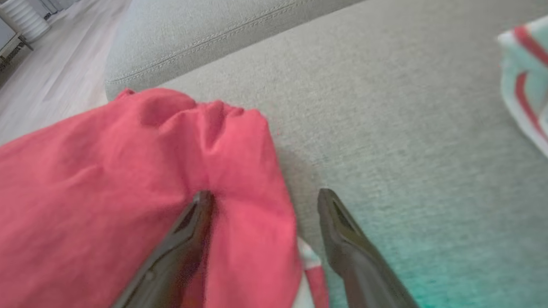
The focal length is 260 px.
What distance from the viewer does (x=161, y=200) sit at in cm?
9.5

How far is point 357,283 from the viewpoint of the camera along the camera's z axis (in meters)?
0.068

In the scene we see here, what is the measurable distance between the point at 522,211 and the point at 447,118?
0.154 feet

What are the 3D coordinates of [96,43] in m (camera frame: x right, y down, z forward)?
(-1.136, -0.706, 1.653)

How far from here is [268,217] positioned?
91 millimetres

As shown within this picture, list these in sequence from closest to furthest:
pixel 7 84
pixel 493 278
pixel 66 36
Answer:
1. pixel 493 278
2. pixel 7 84
3. pixel 66 36

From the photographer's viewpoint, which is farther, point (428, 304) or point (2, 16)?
point (2, 16)

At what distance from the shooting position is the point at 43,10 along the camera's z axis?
278.9cm

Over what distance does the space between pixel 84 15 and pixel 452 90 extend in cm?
300.7

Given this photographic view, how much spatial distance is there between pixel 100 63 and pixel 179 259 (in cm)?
169.6

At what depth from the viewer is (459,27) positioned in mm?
159

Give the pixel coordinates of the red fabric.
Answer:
(80, 204)

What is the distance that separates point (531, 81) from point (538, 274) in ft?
0.223

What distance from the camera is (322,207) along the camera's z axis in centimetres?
9.5

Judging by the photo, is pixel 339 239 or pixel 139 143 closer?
pixel 339 239

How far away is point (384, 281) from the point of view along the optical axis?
65mm

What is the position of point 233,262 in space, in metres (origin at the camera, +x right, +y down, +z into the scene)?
(-0.014, 0.037, 0.085)

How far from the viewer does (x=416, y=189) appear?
0.100 meters
